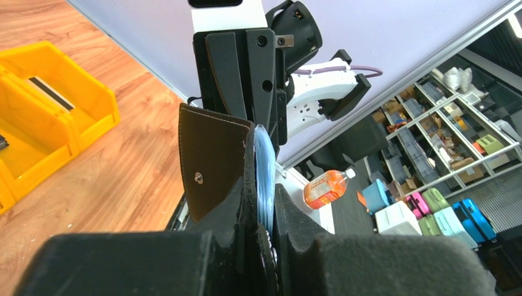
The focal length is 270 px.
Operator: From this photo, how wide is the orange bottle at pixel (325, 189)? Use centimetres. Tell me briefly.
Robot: Probably around 9.9 cm.
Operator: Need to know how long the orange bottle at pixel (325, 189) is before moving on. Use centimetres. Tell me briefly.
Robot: Around 20.4 cm, longest side.
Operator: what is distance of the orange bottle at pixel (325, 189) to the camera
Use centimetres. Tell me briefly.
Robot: Around 93.4 cm.
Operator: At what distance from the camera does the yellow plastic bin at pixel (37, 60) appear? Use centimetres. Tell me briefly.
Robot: I'd estimate 47.3 cm.
